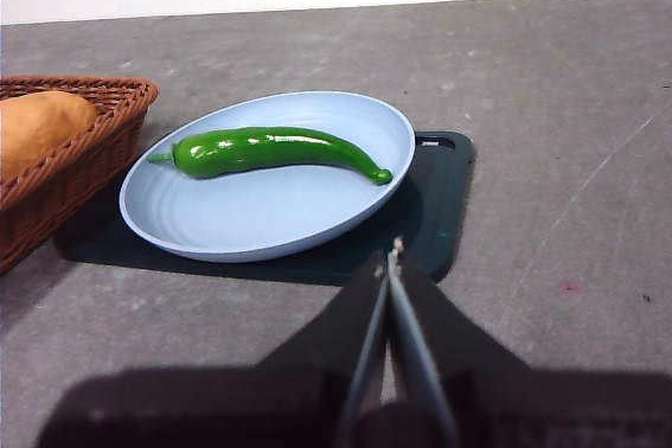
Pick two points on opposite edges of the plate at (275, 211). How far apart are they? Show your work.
Actual span ≈ 18.9 cm
Opposite edges: (122, 214), (414, 141)
Span in the image = √((414 − 122)² + (214 − 141)²) = 301 px
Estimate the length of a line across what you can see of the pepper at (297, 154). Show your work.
Actual span ≈ 14.3 cm
Opposite edges: (171, 149), (369, 157)
Span in the image = √((369 − 171)² + (157 − 149)²) = 198 px
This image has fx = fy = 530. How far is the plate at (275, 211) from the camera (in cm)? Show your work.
Distance from the camera = focal length × actual span / span in the image = 530 × 18.9 / 301 = 33.3 cm
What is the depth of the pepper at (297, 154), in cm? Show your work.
Distance from the camera = focal length × actual span / span in the image = 530 × 14.3 / 198 = 38.3 cm
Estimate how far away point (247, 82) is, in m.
0.560
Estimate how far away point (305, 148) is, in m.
0.381
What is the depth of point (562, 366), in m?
0.241
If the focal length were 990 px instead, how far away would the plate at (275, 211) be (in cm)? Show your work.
Distance from the camera = focal length × actual span / span in the image = 990 × 18.9 / 301 = 62.2 cm
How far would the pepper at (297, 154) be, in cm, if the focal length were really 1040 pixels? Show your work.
Distance from the camera = focal length × actual span / span in the image = 1040 × 14.3 / 198 = 75.1 cm
